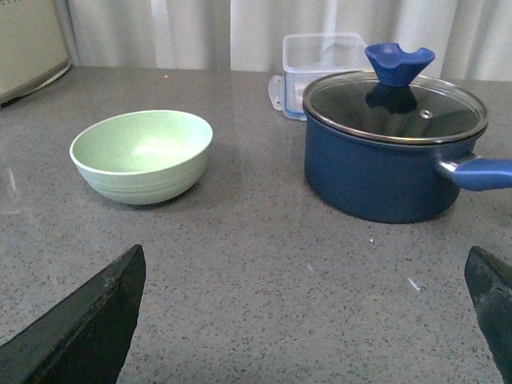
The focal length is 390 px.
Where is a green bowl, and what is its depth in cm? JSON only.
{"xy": [141, 156], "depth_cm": 43.0}
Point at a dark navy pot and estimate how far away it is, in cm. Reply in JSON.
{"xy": [395, 146], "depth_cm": 30.6}
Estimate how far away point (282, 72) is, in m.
0.741
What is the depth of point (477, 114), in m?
0.346
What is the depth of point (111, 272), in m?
0.085
